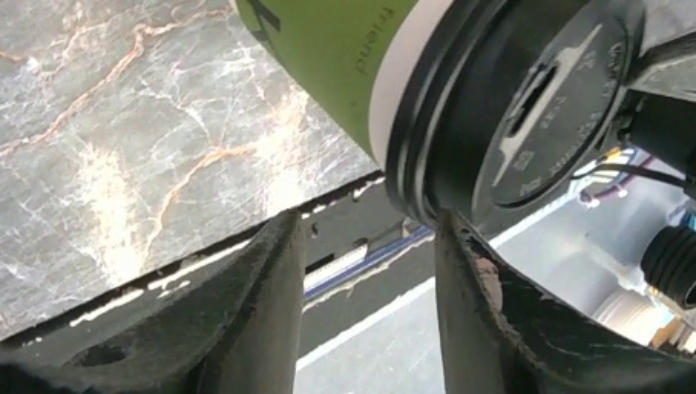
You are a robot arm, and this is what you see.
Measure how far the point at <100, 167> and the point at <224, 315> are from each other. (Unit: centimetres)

~16.7 centimetres

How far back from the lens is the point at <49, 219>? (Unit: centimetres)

~23.8 centimetres

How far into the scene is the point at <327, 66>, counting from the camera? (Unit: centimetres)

~17.4 centimetres

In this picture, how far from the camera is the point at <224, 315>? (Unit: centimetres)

~8.9 centimetres

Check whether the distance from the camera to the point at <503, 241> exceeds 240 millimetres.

Yes

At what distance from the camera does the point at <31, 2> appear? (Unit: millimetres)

~189 millimetres

